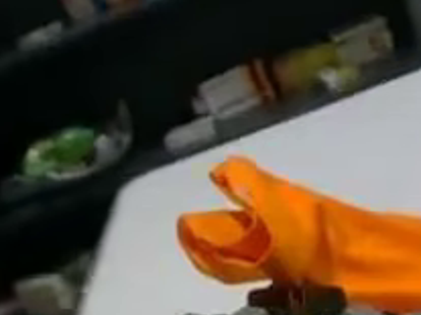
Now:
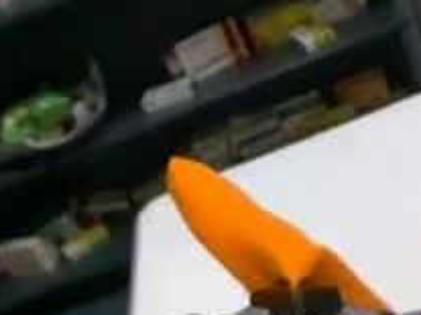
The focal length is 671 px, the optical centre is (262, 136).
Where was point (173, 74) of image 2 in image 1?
[198, 113]
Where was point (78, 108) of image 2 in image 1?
[101, 142]
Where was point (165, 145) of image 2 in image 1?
hidden
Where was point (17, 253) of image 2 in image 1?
[36, 289]
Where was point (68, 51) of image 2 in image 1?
[97, 91]
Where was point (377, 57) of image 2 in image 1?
hidden
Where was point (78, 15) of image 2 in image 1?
[108, 53]
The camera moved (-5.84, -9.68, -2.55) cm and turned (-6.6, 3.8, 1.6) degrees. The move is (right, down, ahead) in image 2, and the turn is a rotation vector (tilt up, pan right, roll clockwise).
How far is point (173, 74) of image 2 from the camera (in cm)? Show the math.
In image 1: (198, 113)
Lens distortion: small
Without the rotation = (198, 113) rotated by (6.6, -3.8, -1.6) degrees = (150, 37)
Disparity in y = 37 - 74 = -37 px
Pixels from centre = 37 - 136 = -99 px
Depth = (focal length × move down - pixels from centre × move ahead) / disparity = (671 × (-9.68) - (-99) × (-2.55)) / (-37) = (-6495.28 - 252.45) / (-37) = -6747.73 / (-37) = 182.4 cm
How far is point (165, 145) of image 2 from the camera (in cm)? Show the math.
In image 1: hidden, so can't triangulate
Depth by eye ≈ 195.0 cm
